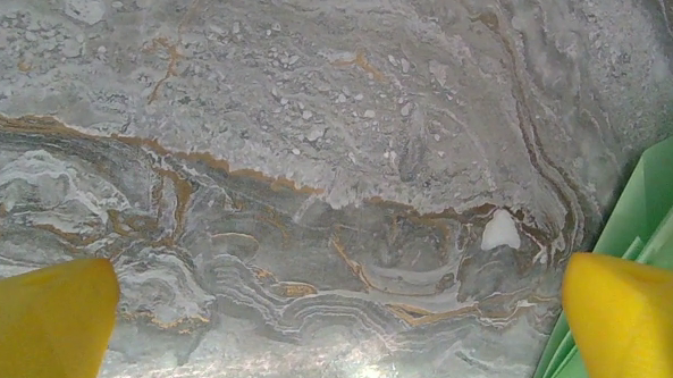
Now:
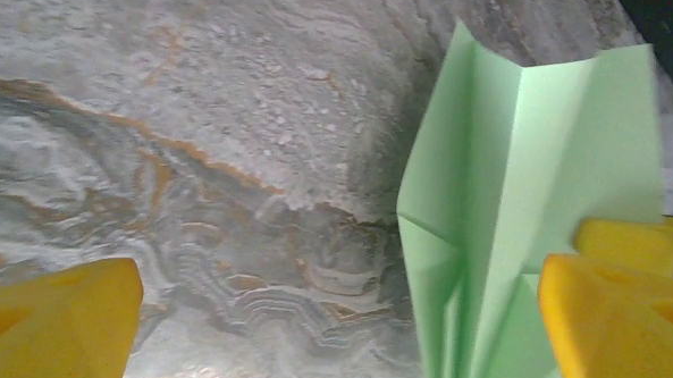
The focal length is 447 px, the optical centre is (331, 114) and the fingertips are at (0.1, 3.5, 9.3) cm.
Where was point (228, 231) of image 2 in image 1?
[264, 238]
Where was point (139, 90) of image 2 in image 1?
[144, 107]
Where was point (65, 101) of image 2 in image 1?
[74, 129]
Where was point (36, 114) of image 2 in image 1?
[49, 145]
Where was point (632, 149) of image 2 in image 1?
out of view
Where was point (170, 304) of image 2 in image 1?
[213, 316]
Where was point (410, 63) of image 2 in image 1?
[463, 24]
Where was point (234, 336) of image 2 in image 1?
[288, 345]
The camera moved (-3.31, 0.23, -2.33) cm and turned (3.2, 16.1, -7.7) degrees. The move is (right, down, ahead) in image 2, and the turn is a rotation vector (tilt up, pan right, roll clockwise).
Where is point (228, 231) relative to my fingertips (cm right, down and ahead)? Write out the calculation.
Match in image 1: (264, 238)
Lens distortion: small
Without the rotation = (264, 238) rotated by (-3.2, -16.1, 7.7) degrees = (103, 258)
Parallax in x = 103 - 228 = -125 px
Pixels from centre = 103 - 331 = -228 px
Depth = (focal length * move right - pixels from centre * move ahead) / parallax = (447 * (-3.31) - (-228) * (-2.33)) / (-125) = (-1479.57 - 531.24) / (-125) = -2010.81 / (-125) = 16.1 cm
Right of the camera = (x - centre x) * depth / focal length = (228 - 331) * 16.1 / 447 = -3.7 cm
Down from the camera = (y - centre y) * depth / focal length = (231 - 114) * 16.1 / 447 = 4.2 cm
From the fingertips = (right, down, depth) - fingertips = (-3.7, 4.2, 16.1) - (0.1, 3.5, 9.3) = (-3.8, 0.7, 6.8) cm
Would the fingertips close on that exact spot? no
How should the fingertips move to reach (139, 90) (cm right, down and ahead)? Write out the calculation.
Match in image 1: (144, 107)
Lens distortion: small
Without the rotation = (144, 107) rotated by (-3.2, -16.1, 7.7) degrees = (-26, 94)
Parallax in x = -26 - 139 = -165 px
Pixels from centre = -26 - 331 = -357 px
Depth = (focal length * move right - pixels from centre * move ahead) / parallax = (447 * (-3.31) - (-357) * (-2.33)) / (-165) = (-1479.57 - 831.81) / (-165) = -2311.38 / (-165) = 14.0 cm
Right of the camera = (x - centre x) * depth / focal length = (139 - 331) * 14.0 / 447 = -6.0 cm
Down from the camera = (y - centre y) * depth / focal length = (90 - 114) * 14.0 / 447 = -0.8 cm
From the fingertips = (right, down, depth) - fingertips = (-6.0, -0.8, 14.0) - (0.1, 3.5, 9.3) = (-6.1, -4.3, 4.7) cm
Would the fingertips close on that exact spot? no
